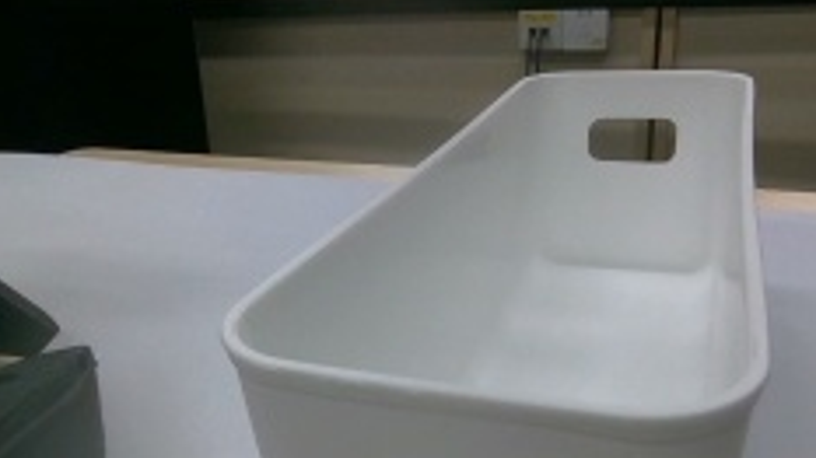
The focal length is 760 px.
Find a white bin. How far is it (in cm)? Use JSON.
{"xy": [499, 354], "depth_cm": 31.3}
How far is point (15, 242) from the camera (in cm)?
48.3
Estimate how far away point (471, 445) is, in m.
0.125
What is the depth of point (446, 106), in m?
1.637
